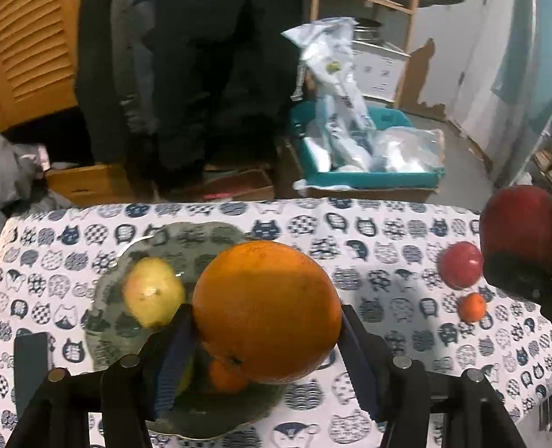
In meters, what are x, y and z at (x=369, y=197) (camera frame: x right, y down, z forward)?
(0.201, -0.058, 0.552)

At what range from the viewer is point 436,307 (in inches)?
12.76

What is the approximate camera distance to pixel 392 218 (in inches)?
15.56

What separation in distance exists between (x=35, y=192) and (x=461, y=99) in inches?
92.27

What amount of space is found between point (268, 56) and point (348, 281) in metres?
0.437

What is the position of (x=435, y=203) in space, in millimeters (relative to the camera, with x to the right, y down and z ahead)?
(696, -97, 1023)

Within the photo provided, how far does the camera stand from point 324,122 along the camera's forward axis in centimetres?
52.8

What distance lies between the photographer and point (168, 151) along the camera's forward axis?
1.599 feet

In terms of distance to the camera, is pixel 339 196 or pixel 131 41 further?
pixel 339 196

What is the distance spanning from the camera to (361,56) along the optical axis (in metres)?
0.589

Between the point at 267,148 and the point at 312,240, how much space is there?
0.449m

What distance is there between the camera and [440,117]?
5.213 ft

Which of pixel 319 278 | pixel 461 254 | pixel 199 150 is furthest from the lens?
pixel 199 150

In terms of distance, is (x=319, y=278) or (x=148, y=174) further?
(x=148, y=174)

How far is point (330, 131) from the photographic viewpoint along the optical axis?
1.760 feet

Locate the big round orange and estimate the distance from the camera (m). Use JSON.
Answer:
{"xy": [266, 310], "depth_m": 0.086}

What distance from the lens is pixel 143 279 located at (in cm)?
25.3

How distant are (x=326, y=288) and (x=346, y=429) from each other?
217 mm
